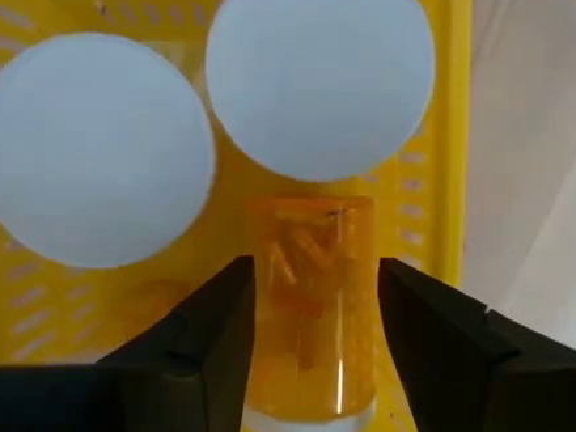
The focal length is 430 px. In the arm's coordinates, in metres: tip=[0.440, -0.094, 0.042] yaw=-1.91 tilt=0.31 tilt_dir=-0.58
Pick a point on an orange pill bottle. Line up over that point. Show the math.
Orange pill bottle: pixel (313, 306)
Where the gripper would land: (323, 273)
Gap right in the image ≈ -0.003 m
Gap up in the image ≈ -0.009 m
Image right, in the arm's axes = (cos(yaw), sin(yaw)) = (cos(-1.91), sin(-1.91)) = (-0.333, -0.943)
Image up, in the arm's axes = (-sin(yaw), cos(yaw)) = (0.943, -0.333)
Move = gap right × image right + gap up × image up = -0.003 × (-0.333, -0.943) + (-0.009) × (0.943, -0.333) = (-0.007, 0.006) m
Goal = tip + move = (0.440, -0.094) + (-0.007, 0.006) = (0.433, -0.088) m
Length of the move = √((-0.007)² + 0.006²) = 0.009 m
Lined up to begin with (within 0.02 m)? 0.009 < 0.02, so yes
